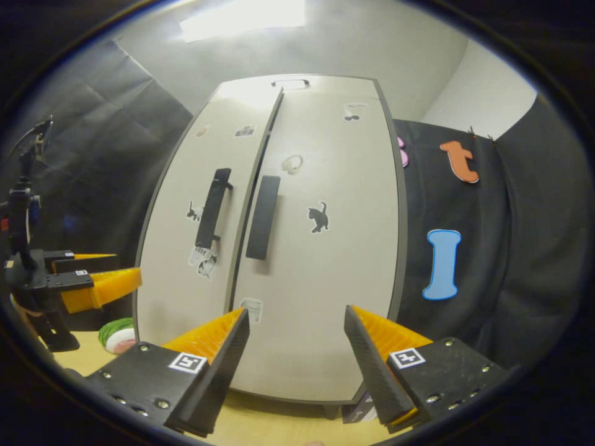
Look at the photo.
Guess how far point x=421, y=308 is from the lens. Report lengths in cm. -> About 56.2 centimetres.
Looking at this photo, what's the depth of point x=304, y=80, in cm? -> About 48.9 centimetres.
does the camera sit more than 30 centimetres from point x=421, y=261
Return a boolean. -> True
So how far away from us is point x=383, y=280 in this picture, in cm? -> About 28.7 centimetres.
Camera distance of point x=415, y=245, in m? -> About 0.646 metres.
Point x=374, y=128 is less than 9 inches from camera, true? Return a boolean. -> False
